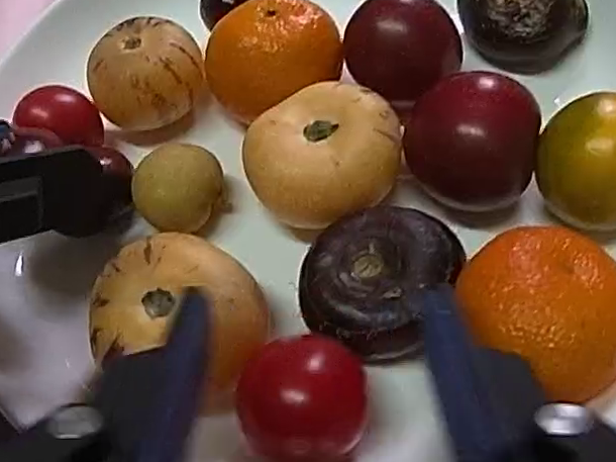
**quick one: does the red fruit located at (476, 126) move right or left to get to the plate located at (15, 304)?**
Left

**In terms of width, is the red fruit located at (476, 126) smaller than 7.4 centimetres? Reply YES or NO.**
YES

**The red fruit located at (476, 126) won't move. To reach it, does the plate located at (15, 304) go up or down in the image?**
Up

